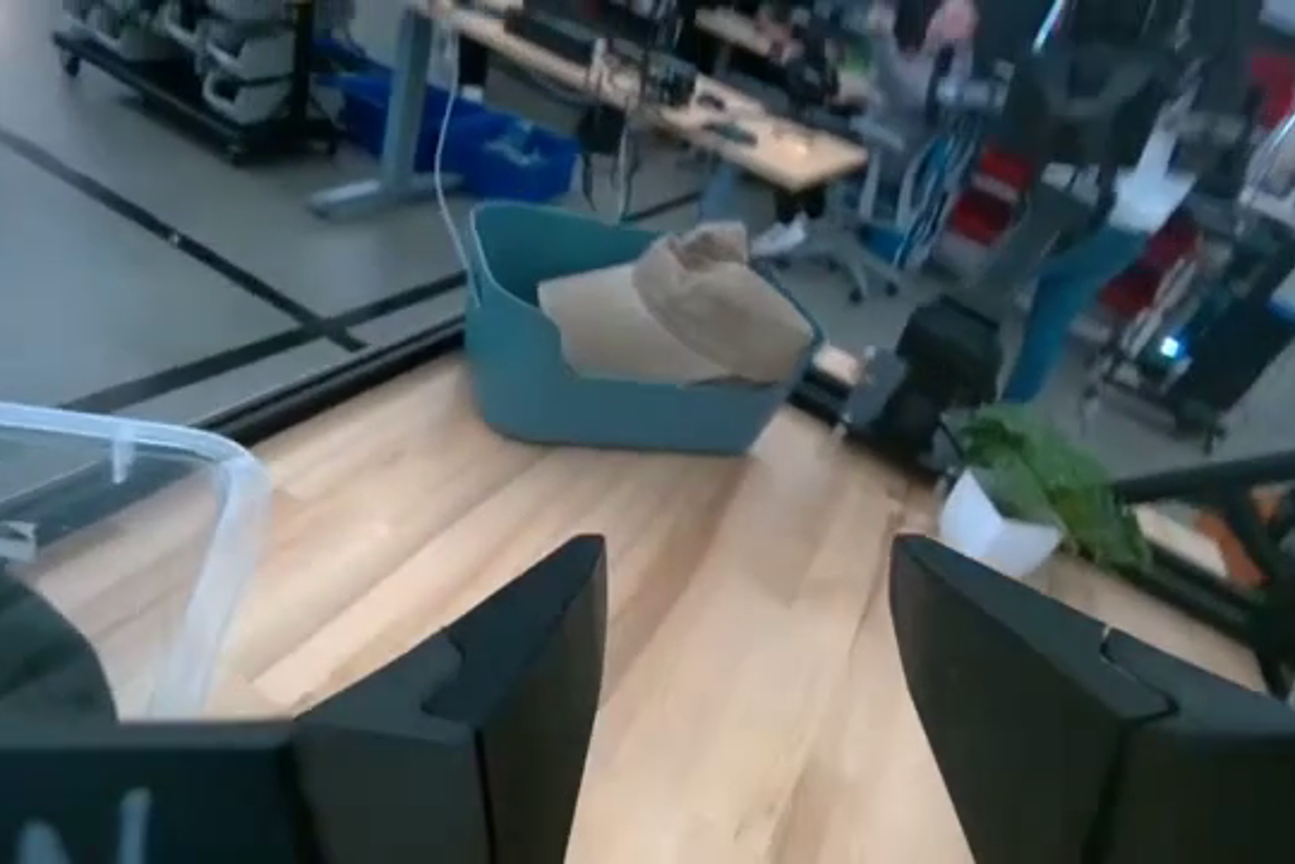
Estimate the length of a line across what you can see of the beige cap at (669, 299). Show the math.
Physical span ≈ 11.3 cm
Opposite edges: (650, 247), (700, 380)
Apparent span = √((700 − 650)² + (380 − 247)²) = 142 px
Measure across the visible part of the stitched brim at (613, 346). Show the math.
Physical span ≈ 6.8 cm
Opposite edges: (583, 374), (649, 315)
Apparent span = √((649 − 583)² + (374 − 315)²) = 89 px
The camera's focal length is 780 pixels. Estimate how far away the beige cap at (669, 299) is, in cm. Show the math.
Distance from the camera = focal length × physical span ÷ apparent span = 780 × 11.3 ÷ 142 = 62.1 cm
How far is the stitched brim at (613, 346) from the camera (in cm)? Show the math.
Distance from the camera = focal length × physical span ÷ apparent span = 780 × 6.8 ÷ 89 = 59.6 cm
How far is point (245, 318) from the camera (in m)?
2.110
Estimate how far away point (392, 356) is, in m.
0.594
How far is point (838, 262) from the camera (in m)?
3.955
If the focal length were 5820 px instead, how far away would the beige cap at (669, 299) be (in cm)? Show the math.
Distance from the camera = focal length × physical span ÷ apparent span = 5820 × 11.3 ÷ 142 = 463.1 cm
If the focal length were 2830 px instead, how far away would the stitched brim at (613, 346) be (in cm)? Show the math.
Distance from the camera = focal length × physical span ÷ apparent span = 2830 × 6.8 ÷ 89 = 216.2 cm
